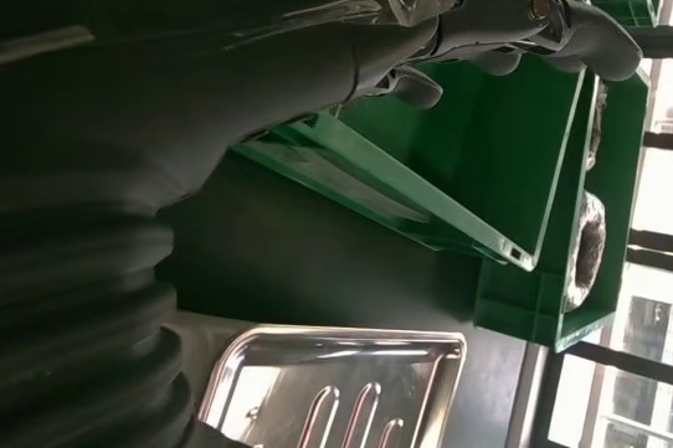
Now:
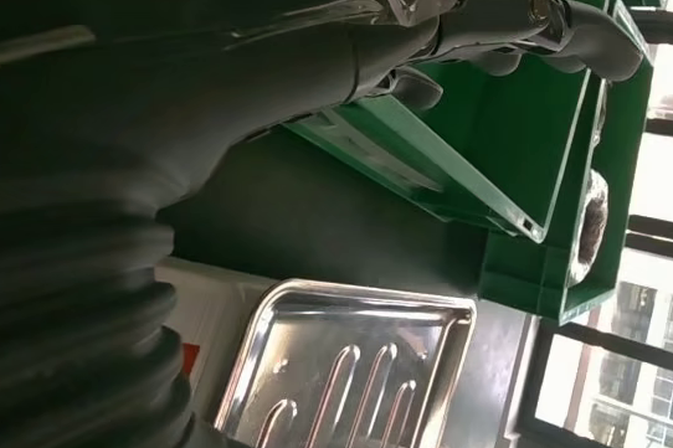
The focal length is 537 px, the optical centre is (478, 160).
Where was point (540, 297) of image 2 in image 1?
[536, 324]
